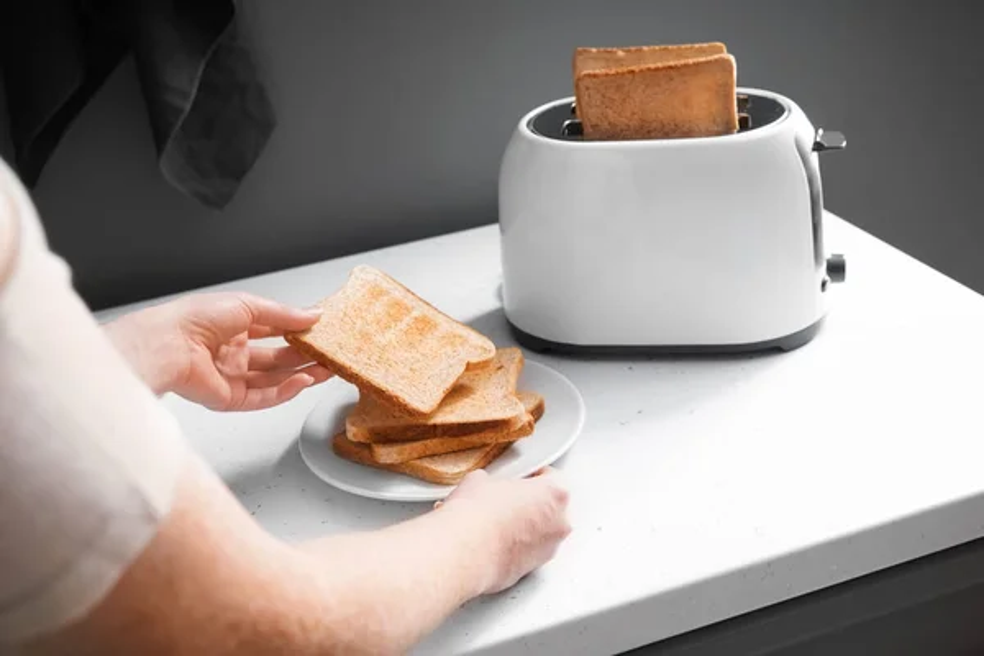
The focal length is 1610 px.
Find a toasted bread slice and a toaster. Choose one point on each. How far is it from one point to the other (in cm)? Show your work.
Toasted bread slice: pixel (392, 343), depth ≈ 117.4 cm
Toaster: pixel (666, 235), depth ≈ 118.8 cm
Offset in the image plane ≈ 21.6 cm
Depth offset = 118.8 - 117.4 = 1.4 cm
Straight-line distance = √(offset in the image plane² + depth offset²) = √(21.6² + 1.4²) = 21.6 cm
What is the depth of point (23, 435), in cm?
72.5
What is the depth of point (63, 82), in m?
1.284
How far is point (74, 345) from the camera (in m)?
0.741
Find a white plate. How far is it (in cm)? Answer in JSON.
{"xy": [414, 489], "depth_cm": 108.0}
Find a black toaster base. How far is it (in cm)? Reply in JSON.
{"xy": [669, 351], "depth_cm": 123.3}
